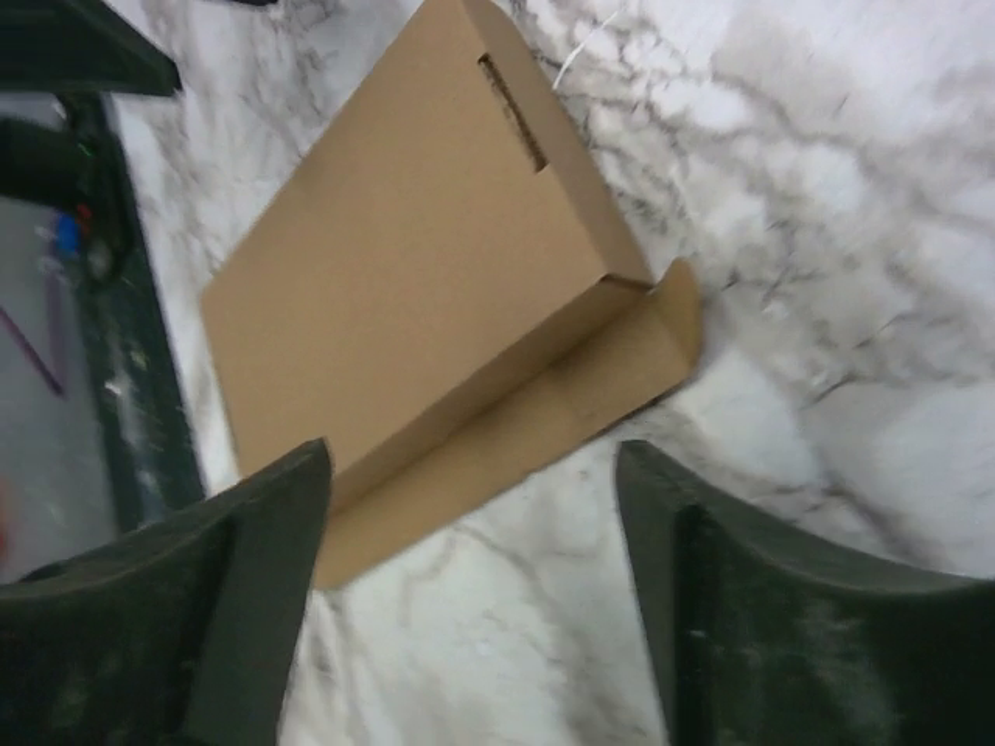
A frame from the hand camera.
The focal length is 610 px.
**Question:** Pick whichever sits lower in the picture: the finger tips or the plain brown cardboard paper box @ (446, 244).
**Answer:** the finger tips

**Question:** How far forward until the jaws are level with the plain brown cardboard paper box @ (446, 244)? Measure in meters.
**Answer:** 0.082

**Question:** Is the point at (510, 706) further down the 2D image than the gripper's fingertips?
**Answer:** yes

